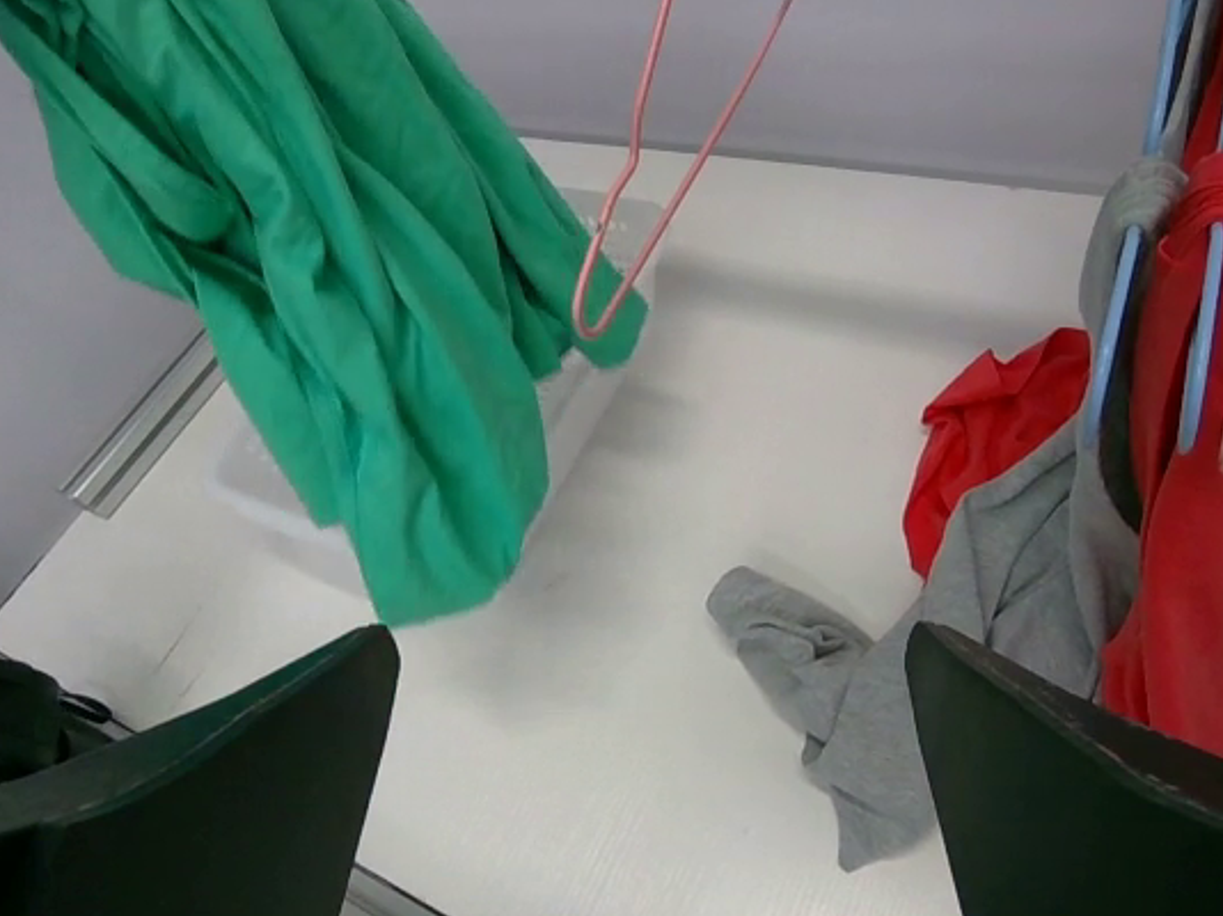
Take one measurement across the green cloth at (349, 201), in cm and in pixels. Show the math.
Actual size ≈ 18.0 cm
Opposite edges: (202, 314), (484, 98)
Size in pixels = √((484 - 202)² + (314 - 98)²) = 355 px
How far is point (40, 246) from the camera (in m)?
0.774
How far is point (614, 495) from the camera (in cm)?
68.8
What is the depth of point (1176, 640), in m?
0.346
